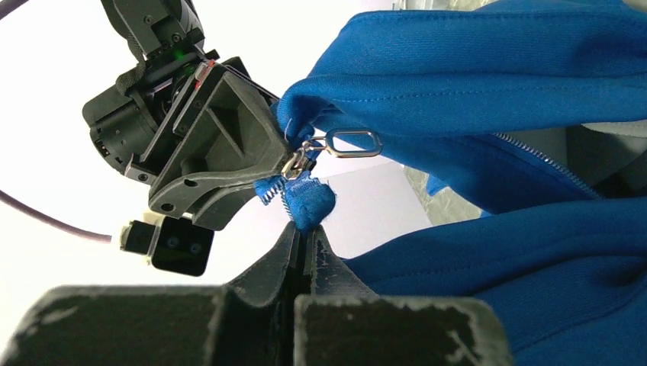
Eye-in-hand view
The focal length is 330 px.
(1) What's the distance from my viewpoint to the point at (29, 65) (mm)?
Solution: 620mm
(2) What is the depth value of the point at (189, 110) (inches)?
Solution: 7.7in
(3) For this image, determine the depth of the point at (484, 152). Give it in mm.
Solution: 187mm
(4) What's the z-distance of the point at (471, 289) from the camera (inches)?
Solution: 6.0in
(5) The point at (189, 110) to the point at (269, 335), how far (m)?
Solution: 0.174m
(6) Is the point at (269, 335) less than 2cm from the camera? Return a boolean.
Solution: False
